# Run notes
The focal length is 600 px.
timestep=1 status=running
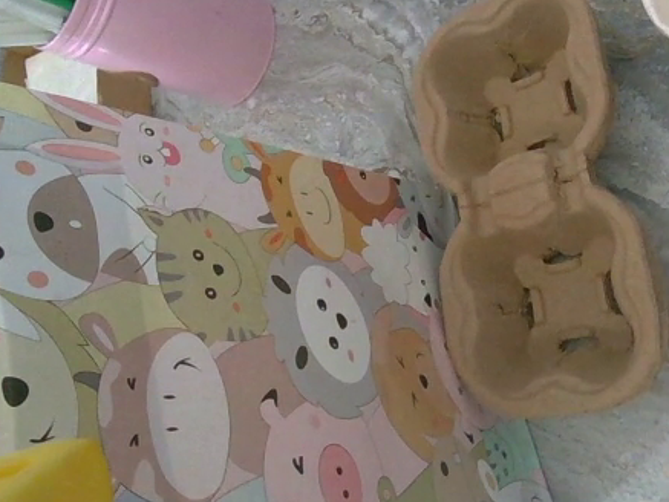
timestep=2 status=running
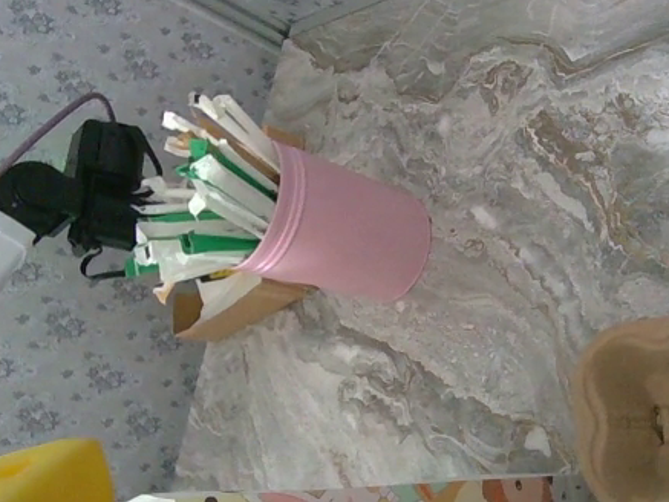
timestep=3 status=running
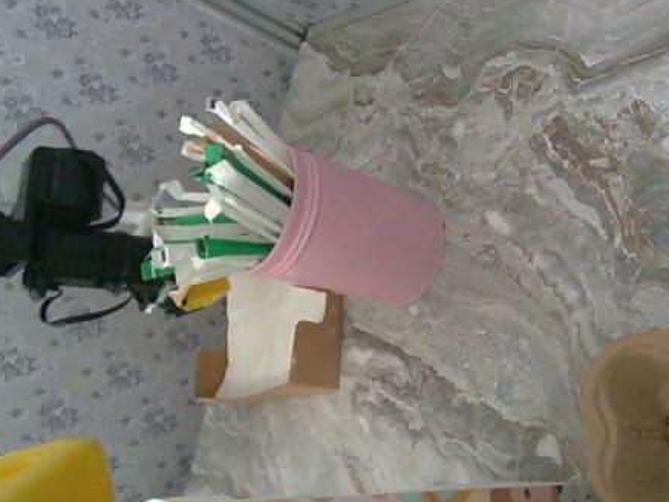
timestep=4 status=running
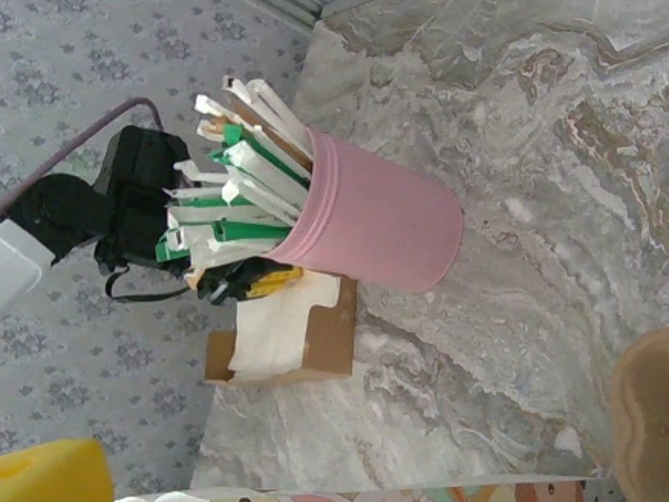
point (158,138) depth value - 59.2 cm
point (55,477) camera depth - 8.6 cm
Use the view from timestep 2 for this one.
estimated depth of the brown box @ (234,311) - 69.0 cm
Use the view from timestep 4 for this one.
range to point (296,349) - 61.7 cm
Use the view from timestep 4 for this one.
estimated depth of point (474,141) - 52.7 cm
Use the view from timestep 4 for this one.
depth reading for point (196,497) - 21.2 cm
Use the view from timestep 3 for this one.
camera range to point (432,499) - 27.0 cm
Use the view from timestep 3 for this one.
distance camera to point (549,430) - 39.9 cm
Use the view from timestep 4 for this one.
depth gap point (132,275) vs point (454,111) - 24.9 cm
